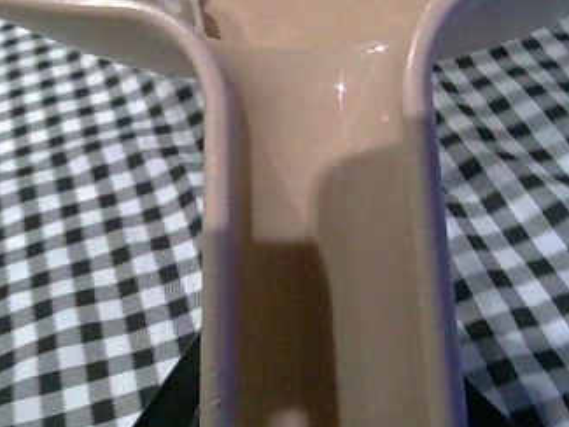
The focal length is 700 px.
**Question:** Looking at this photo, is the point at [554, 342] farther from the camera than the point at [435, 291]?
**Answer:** yes

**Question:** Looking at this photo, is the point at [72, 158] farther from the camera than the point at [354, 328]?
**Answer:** yes

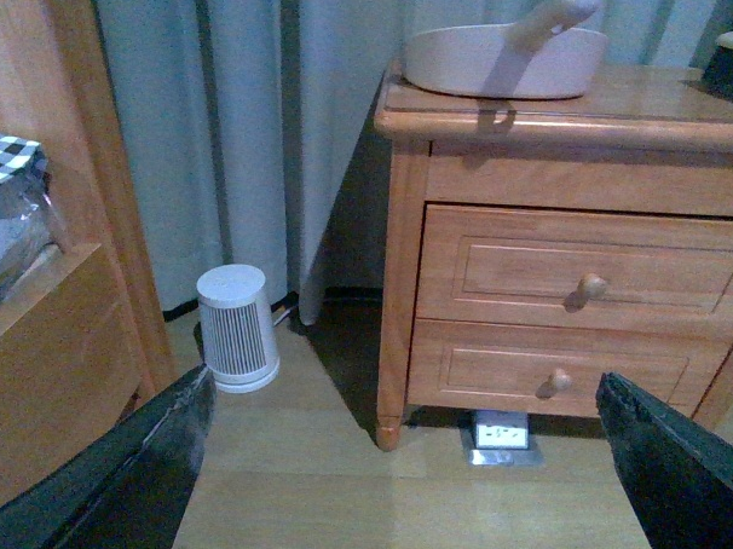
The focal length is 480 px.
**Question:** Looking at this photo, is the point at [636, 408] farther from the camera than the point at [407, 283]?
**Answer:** no

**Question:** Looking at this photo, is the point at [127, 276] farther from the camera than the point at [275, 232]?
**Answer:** no

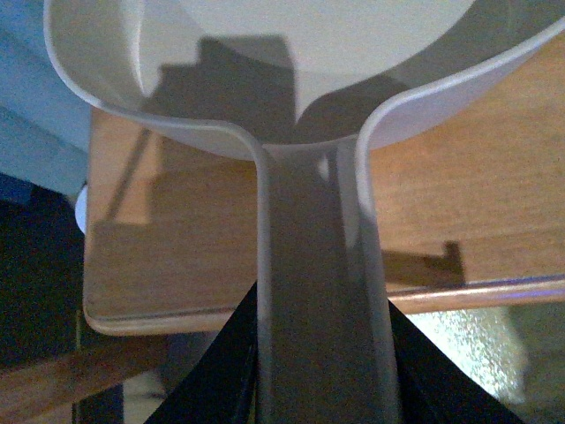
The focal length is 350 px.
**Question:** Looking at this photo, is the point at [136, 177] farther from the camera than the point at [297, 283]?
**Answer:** yes

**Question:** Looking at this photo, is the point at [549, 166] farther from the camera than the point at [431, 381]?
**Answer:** yes

